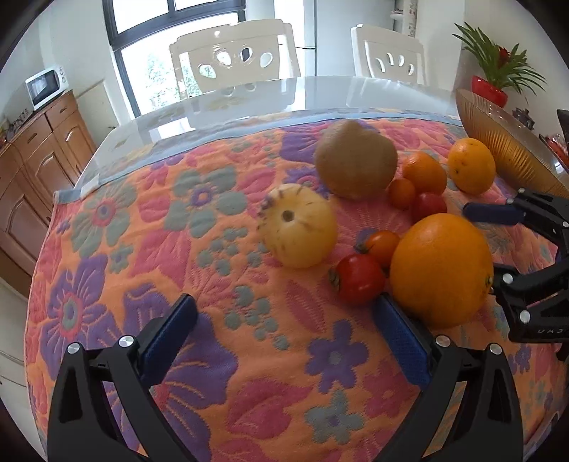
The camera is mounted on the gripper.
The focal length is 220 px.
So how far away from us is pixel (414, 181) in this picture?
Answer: It's about 14.5 centimetres away.
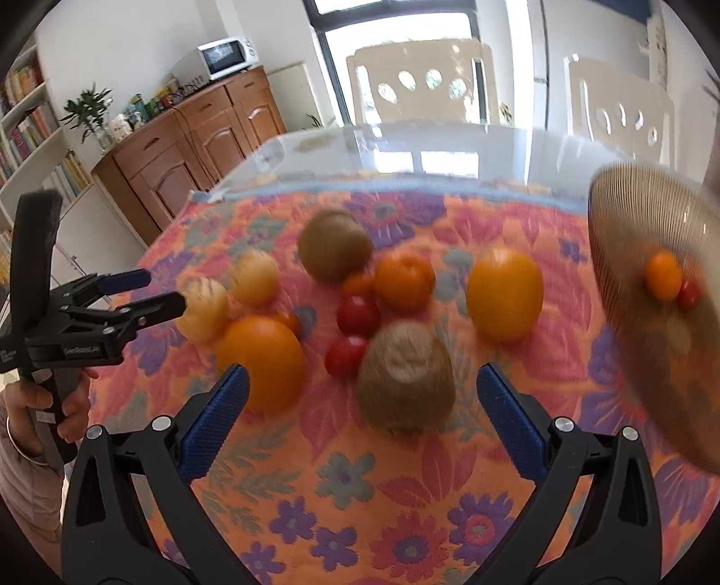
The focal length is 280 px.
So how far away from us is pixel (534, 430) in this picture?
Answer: It's about 6.4 centimetres away.
